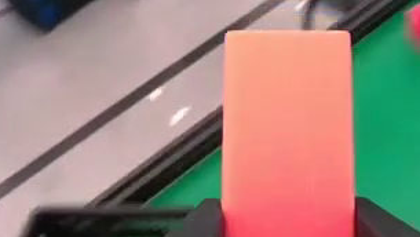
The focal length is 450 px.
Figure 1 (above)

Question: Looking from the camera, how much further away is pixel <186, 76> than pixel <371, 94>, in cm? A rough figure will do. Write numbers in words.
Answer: One hundred forty-two centimetres

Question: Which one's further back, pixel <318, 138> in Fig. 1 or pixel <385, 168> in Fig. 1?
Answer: Pixel <385, 168> in Fig. 1

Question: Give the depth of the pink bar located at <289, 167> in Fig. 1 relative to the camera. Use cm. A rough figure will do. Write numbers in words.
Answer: Ten centimetres

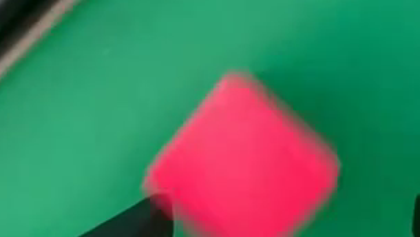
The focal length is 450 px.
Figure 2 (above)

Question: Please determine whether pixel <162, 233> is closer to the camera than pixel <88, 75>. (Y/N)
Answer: Y

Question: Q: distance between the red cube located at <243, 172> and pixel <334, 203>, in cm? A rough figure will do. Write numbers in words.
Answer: Four centimetres

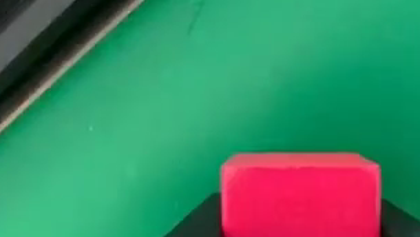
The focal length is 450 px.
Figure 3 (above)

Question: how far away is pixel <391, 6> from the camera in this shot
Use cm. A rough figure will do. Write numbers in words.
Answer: Ten centimetres

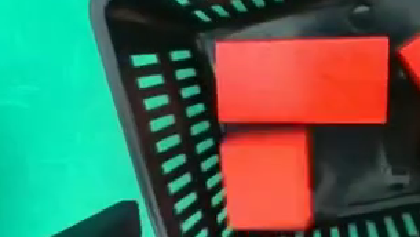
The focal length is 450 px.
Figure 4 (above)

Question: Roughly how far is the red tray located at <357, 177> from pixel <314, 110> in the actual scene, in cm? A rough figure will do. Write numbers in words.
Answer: Four centimetres

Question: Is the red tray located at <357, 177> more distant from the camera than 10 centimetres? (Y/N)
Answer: Y

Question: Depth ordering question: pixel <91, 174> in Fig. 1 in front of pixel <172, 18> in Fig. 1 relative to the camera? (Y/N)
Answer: Y

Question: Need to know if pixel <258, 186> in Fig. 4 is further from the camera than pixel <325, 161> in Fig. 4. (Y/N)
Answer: N

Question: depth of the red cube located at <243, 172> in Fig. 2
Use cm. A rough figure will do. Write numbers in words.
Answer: Ten centimetres

